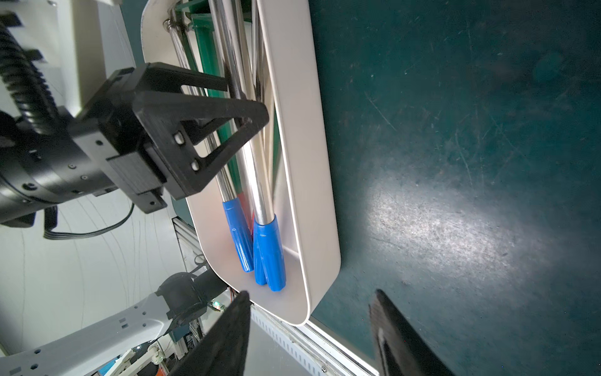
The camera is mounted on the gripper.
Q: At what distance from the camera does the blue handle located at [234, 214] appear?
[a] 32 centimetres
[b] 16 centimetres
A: a
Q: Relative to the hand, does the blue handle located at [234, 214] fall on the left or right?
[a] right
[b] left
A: b
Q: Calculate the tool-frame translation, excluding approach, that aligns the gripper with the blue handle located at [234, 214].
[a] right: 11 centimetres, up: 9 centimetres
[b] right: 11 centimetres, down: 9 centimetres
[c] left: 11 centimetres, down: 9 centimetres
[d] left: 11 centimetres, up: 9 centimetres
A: c
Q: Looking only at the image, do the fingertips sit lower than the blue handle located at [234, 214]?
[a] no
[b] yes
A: b
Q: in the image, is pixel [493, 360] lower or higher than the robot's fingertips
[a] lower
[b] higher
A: a
